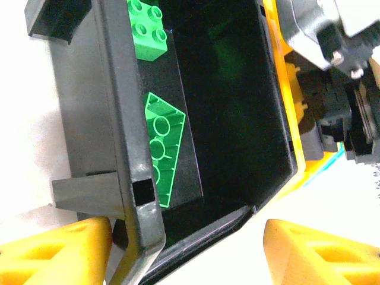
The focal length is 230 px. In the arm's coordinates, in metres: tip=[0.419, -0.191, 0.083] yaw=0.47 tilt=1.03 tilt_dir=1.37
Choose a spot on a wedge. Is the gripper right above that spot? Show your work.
Wedge: pixel (161, 148)
Spot straight below the gripper: (108, 223)
Offset right in the image ~ 0.020 m
Offset up in the image ~ 0.046 m
Image right, in the arm's axes = (cos(yaw), sin(yaw)) = (cos(0.47), sin(0.47)) = (0.892, 0.453)
Image up, in the arm's axes = (-sin(yaw), cos(yaw)) = (-0.453, 0.892)
Move = offset right * image right + offset up * image up = 0.020 * (0.892, 0.453) + 0.046 * (-0.453, 0.892) = (-0.003, 0.050) m
Goal = tip + move = (0.419, -0.191) + (-0.003, 0.050) = (0.416, -0.141) m
Length of the move = sqrt((-0.003)**2 + 0.050**2) = 0.050 m
Lined up (within 0.02 m)? 0.050 >= 0.02, so no
